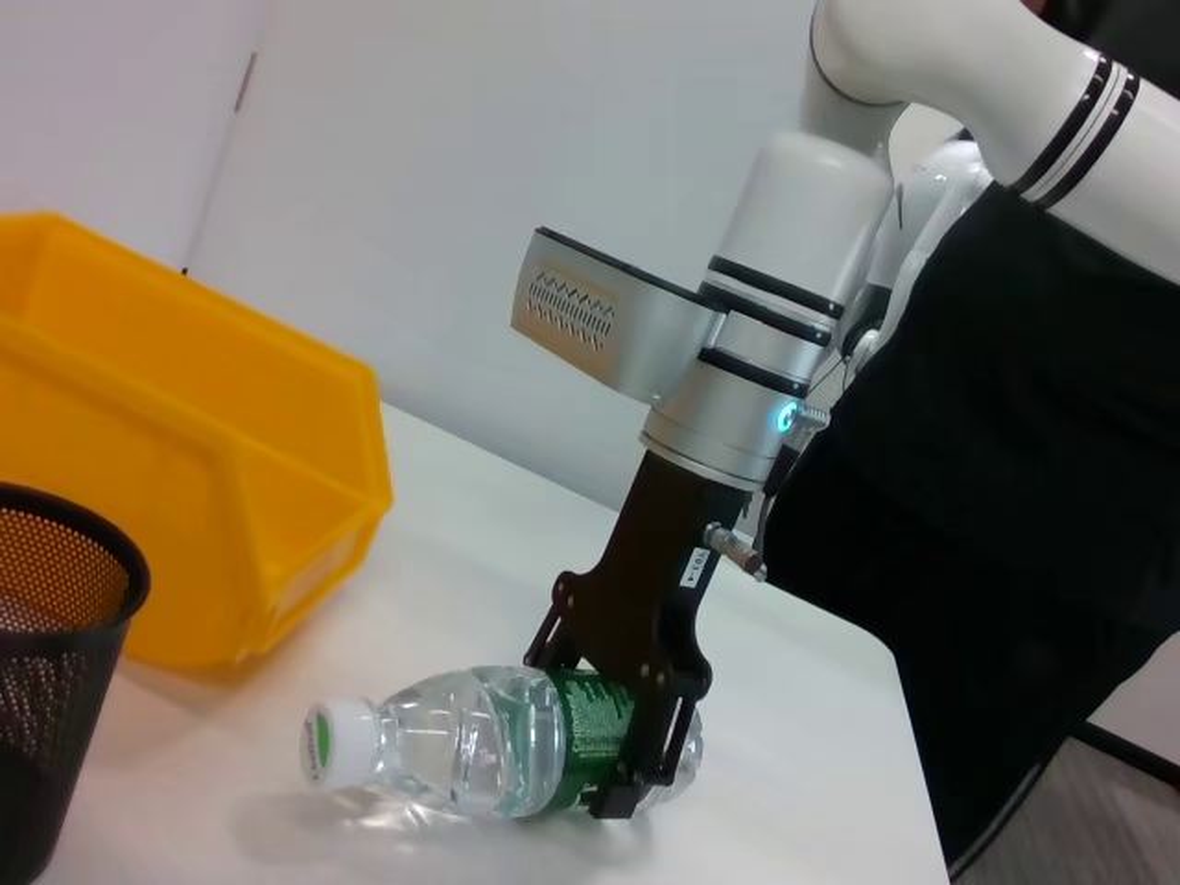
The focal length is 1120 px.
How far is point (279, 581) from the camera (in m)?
0.44
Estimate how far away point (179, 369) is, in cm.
54.6
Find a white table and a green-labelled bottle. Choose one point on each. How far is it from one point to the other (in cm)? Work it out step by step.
White table: pixel (812, 738), depth ≈ 64.7 cm
Green-labelled bottle: pixel (483, 745), depth ≈ 44.1 cm
Difference across the image ≈ 17.8 cm
Depth difference = 64.7 − 44.1 = 20.6 cm
Distance = √(difference across the image² + depth difference²) = √(17.8² + 20.6²) = 27.2 cm
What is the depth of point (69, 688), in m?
0.31
